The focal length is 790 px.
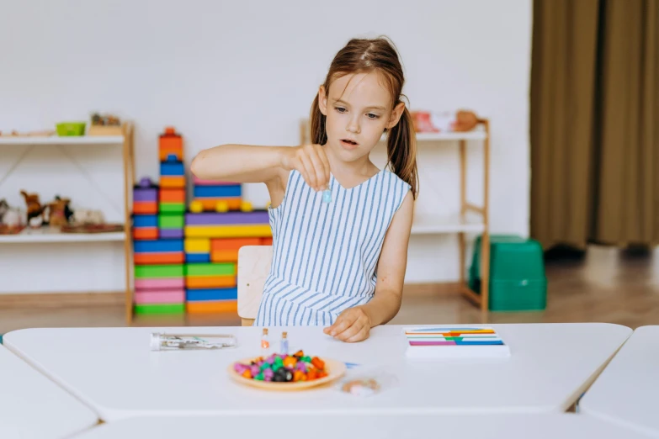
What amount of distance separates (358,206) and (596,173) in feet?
11.7

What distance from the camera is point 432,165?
3.80 metres

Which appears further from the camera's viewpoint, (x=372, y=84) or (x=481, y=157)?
(x=481, y=157)

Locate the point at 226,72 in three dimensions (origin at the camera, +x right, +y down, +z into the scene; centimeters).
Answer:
(-47, -67, 364)

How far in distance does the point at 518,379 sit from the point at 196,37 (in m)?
2.87

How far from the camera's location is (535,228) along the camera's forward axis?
15.4ft

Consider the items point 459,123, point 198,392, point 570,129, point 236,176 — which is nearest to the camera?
point 198,392

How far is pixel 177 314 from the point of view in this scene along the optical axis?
3479 mm

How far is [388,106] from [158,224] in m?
2.12

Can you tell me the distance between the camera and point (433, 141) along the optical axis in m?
3.80

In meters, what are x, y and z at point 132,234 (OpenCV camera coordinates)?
(-0.86, 0.06, 3.46)

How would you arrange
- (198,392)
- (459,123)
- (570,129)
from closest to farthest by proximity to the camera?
(198,392) < (459,123) < (570,129)

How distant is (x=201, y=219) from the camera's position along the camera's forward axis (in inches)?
137

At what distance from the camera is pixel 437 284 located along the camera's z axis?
152 inches

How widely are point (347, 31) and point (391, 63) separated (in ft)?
7.17

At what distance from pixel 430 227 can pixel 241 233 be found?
825mm

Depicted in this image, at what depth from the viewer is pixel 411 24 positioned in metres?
3.71

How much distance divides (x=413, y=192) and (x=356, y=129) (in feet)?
0.90

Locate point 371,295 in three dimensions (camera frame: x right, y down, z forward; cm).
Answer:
(9, 16, 163)

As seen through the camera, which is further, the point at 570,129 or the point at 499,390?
the point at 570,129

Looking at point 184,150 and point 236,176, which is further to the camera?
point 184,150

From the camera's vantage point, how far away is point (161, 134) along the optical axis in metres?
3.51

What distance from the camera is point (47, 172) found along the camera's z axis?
357 centimetres
